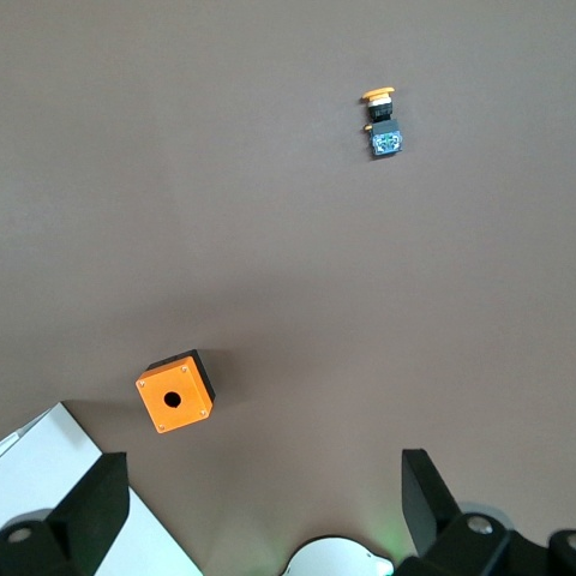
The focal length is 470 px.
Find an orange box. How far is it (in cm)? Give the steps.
Pixel: (177, 393)
Edge pixels: (163, 360), (189, 422)
Span in pixels = sqrt((189 - 163)^2 + (422 - 360)^2) = 67 px
True span ≈ 8.8 cm
Depth = focal length * true span / span in pixels = 470 * 8.8 / 67 = 61.7 cm
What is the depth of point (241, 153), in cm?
59.4
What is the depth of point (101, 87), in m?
0.577
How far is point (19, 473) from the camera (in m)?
0.517
